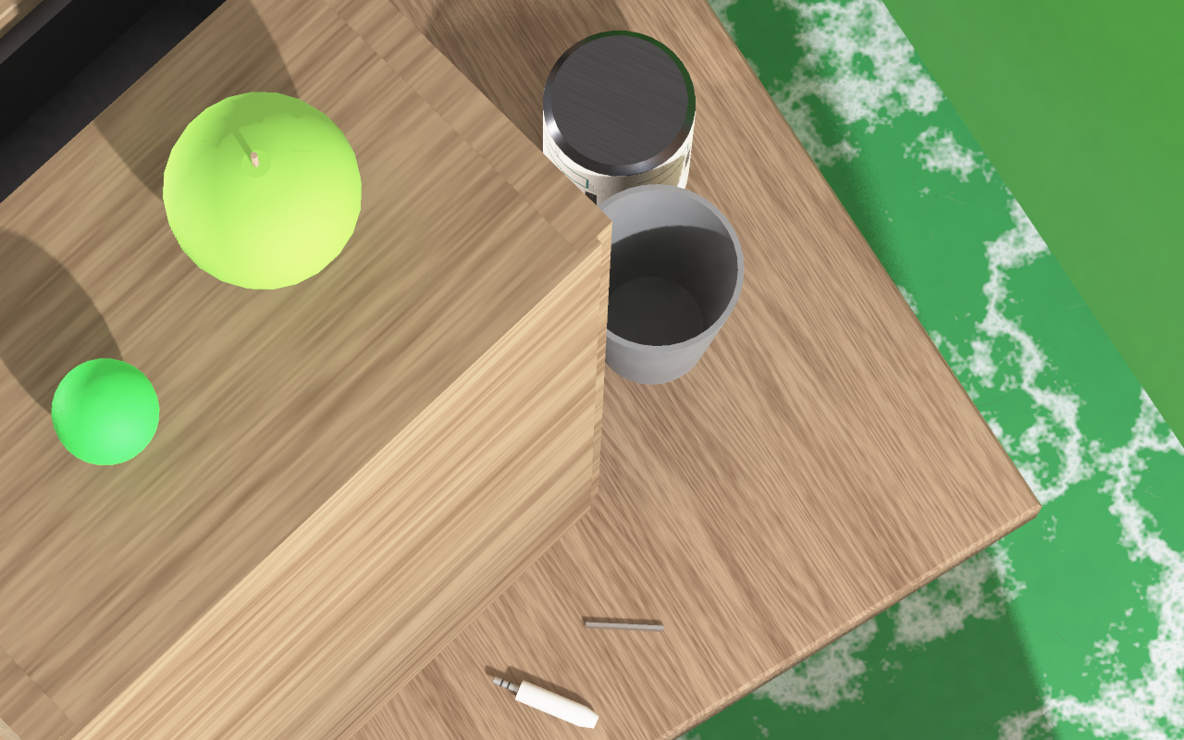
nearer the camera, the plug at pixel (551, 703) or the ball at pixel (104, 412) - The ball
nearer the camera, point (246, 134) or point (659, 280) - Point (246, 134)
nearer the camera, the can at pixel (619, 114) or point (477, 432) - Point (477, 432)
